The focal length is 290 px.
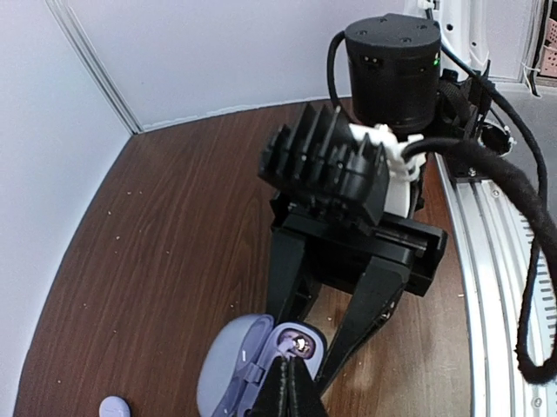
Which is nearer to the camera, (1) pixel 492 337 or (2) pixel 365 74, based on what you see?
(2) pixel 365 74

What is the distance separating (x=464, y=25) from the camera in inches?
6.72

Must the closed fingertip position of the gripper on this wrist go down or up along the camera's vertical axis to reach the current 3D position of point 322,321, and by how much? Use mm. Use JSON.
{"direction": "down", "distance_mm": 62}

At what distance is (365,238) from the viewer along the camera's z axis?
14.0 centimetres

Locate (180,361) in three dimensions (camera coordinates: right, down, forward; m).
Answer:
(-0.130, 0.178, 0.316)

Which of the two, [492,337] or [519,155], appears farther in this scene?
[519,155]

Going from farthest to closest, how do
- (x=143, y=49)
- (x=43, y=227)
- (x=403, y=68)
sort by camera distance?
(x=143, y=49) → (x=43, y=227) → (x=403, y=68)

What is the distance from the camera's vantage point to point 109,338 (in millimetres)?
356

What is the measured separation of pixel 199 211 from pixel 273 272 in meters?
0.342

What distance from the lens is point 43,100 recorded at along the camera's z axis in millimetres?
455

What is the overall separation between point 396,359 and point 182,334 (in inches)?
10.13

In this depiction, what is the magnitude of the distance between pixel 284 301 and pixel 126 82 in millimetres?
758

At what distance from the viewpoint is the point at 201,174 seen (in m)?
0.517

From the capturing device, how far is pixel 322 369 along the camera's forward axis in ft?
0.405

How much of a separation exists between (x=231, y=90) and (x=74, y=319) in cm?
58.1

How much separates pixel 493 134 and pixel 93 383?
744 mm

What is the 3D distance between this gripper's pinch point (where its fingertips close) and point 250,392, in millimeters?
30

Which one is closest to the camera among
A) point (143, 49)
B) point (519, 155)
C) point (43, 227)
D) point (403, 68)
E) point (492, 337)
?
point (403, 68)

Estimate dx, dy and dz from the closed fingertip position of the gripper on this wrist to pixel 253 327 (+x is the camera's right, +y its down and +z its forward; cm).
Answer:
(-1.5, -0.6, 2.7)

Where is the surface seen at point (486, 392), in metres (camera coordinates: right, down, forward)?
(0.203, 0.177, 0.212)

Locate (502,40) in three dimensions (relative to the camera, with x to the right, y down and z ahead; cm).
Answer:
(44.9, -36.8, 41.6)

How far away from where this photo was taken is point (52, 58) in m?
0.458

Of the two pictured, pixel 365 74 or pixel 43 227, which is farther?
pixel 43 227

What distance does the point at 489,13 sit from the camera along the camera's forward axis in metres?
0.381

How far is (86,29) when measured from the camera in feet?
1.648

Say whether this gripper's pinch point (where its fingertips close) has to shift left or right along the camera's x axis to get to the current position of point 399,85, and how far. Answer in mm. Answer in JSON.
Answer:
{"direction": "right", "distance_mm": 60}

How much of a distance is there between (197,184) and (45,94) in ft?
1.432
